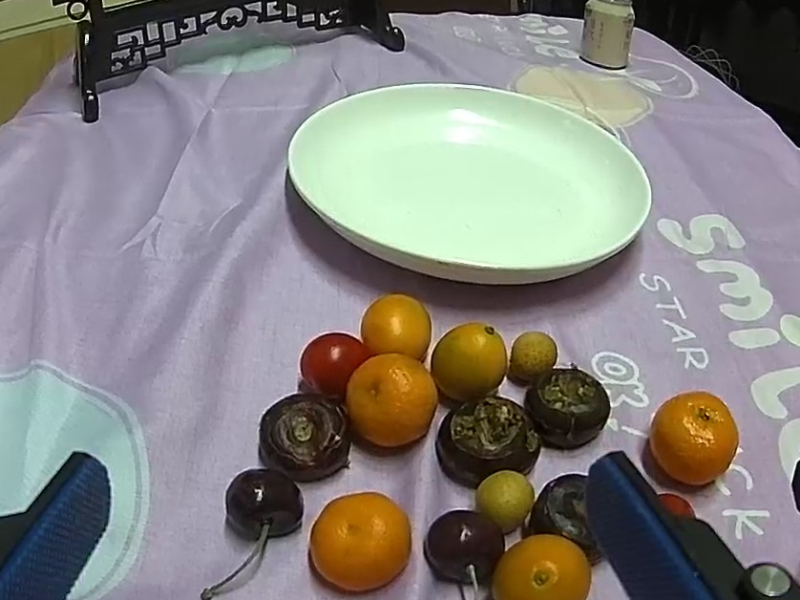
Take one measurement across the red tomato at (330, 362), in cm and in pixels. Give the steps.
Physical size ≈ 3.2 cm
Edge pixels: (312, 392), (348, 333)
Size in the image = sqrt((348 - 312)^2 + (392 - 333)^2) = 69 px
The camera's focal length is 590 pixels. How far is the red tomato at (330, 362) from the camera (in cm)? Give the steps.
Depth = focal length * physical size / size in the image = 590 * 3.2 / 69 = 27.4 cm
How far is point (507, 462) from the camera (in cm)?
23.2
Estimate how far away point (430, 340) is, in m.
0.287
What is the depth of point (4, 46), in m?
1.213
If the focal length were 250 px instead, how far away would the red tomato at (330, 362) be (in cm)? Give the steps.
Depth = focal length * physical size / size in the image = 250 * 3.2 / 69 = 11.6 cm
